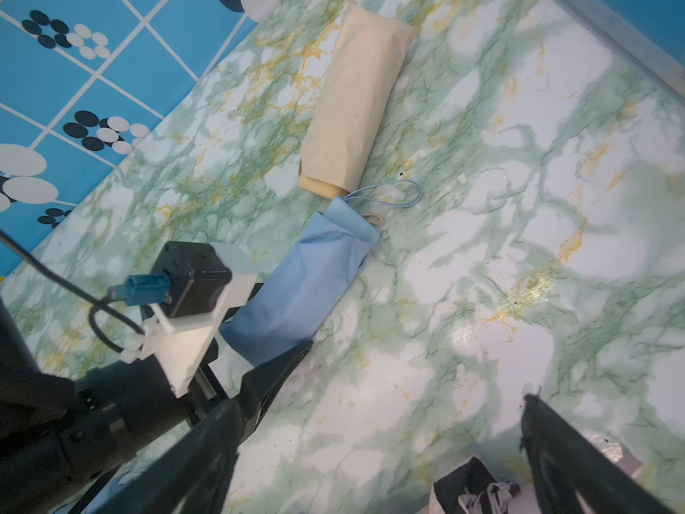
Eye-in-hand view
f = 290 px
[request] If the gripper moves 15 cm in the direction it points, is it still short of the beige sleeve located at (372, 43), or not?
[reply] yes
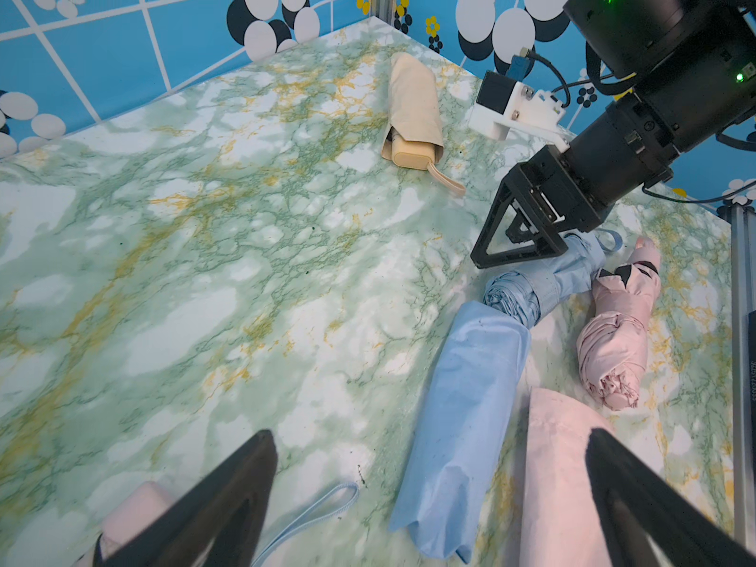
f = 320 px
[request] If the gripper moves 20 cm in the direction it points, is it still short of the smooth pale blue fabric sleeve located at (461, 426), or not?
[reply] no
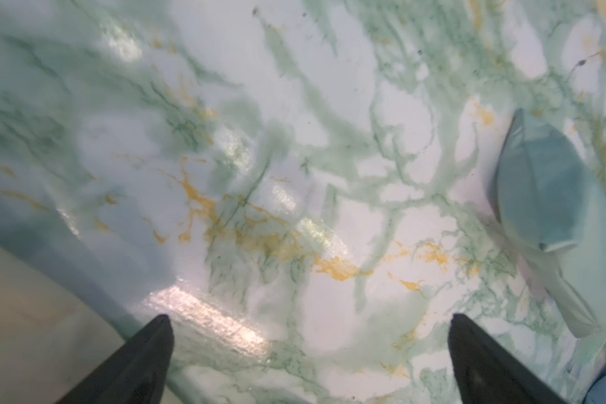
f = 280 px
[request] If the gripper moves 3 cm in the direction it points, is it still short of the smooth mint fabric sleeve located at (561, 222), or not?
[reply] yes
